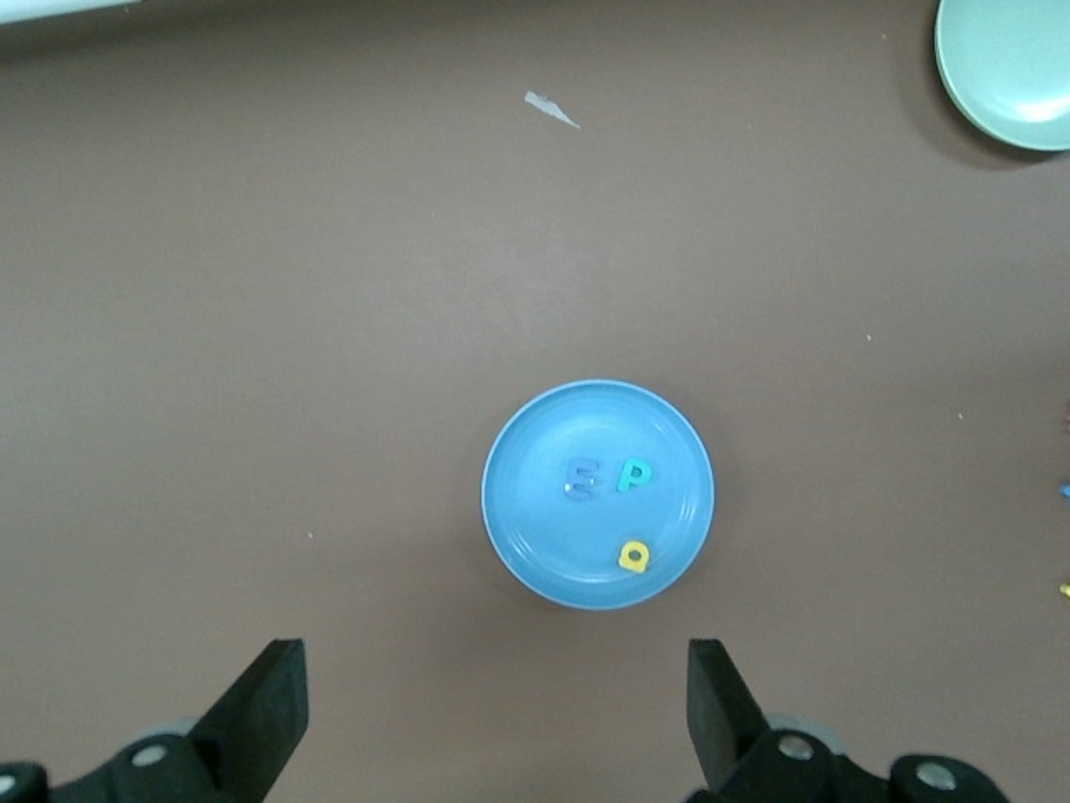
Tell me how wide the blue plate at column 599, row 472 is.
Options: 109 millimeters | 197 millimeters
197 millimeters
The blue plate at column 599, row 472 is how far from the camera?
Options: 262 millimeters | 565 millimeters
565 millimeters
